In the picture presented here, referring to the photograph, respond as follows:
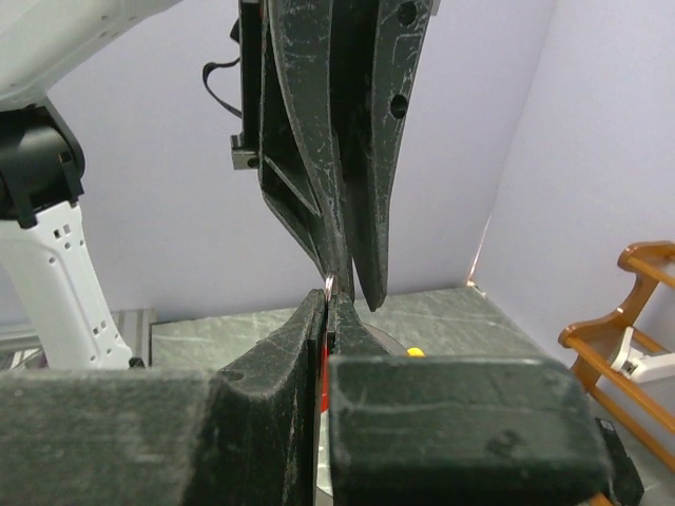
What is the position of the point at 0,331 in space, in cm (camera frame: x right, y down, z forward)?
(-55.3, 13.1, 65.7)

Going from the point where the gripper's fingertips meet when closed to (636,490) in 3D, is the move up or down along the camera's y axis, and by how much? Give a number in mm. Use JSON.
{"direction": "down", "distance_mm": 278}

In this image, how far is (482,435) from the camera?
3.1cm

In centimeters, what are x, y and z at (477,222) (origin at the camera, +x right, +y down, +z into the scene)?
(30.4, -6.3, 95.7)

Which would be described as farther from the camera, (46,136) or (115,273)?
(115,273)

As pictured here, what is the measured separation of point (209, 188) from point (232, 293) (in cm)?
22.3

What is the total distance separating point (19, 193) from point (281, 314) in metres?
0.537

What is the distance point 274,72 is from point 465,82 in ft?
2.279

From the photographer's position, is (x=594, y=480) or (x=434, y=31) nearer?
(x=594, y=480)

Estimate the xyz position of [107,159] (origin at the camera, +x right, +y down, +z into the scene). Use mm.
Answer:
(-358, -136, 617)

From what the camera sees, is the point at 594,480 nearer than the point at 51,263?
Yes

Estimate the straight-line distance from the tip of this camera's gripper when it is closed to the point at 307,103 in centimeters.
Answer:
7.1

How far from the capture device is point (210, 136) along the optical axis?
0.653 metres

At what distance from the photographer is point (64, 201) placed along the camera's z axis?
0.357 m

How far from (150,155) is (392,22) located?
1.917 feet

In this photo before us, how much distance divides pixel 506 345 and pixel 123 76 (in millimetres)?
805

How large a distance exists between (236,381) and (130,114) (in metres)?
0.651

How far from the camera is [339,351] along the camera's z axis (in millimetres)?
89

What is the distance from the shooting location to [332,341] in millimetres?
98

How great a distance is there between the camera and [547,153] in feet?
2.619

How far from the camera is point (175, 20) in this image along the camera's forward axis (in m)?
0.565

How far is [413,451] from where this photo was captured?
0.030 meters

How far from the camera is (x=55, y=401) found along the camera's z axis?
0.032 metres

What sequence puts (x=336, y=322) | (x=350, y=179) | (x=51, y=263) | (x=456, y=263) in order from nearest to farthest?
(x=336, y=322) < (x=350, y=179) < (x=51, y=263) < (x=456, y=263)

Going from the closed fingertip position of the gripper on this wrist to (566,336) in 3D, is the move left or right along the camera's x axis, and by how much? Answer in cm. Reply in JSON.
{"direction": "right", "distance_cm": 32.7}

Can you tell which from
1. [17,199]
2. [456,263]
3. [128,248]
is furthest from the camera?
[456,263]

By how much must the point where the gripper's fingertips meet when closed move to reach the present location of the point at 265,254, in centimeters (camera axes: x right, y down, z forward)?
(-15.0, -0.8, 64.6)
